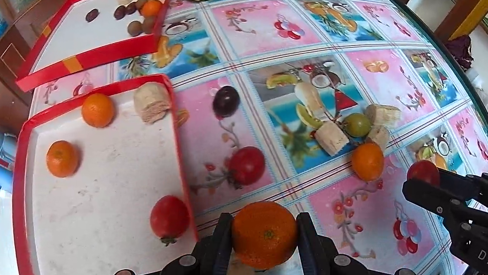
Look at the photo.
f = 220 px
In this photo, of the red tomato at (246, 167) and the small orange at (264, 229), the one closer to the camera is the small orange.
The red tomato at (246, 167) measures 2.9 centimetres across.
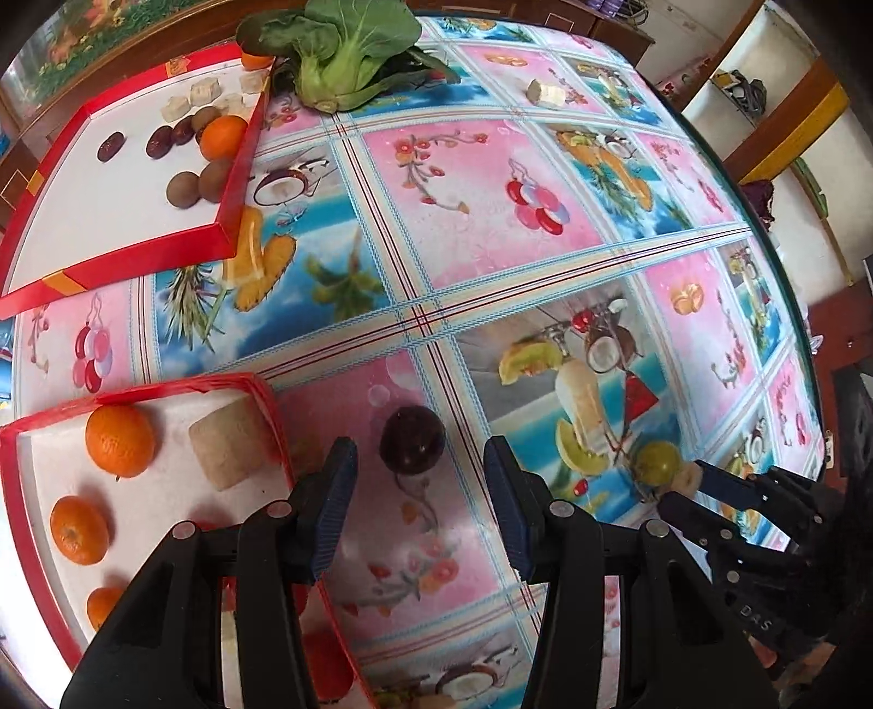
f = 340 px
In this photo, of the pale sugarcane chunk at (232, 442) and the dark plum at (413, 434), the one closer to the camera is the pale sugarcane chunk.
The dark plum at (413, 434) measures 2.5 centimetres across.
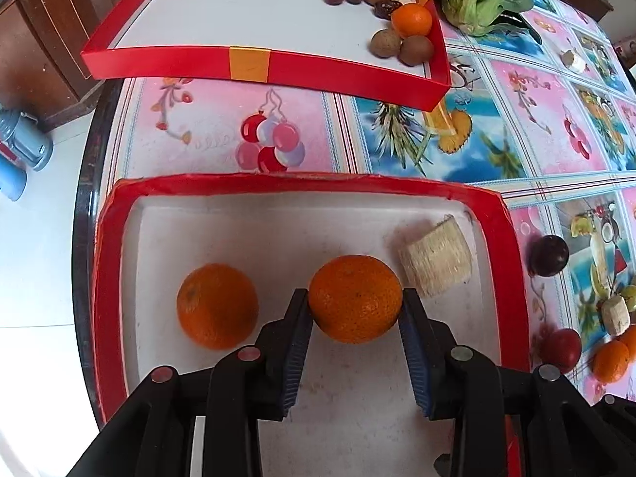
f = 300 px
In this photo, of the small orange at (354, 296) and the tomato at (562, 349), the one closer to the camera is the small orange.
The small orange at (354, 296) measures 3.3 centimetres across.
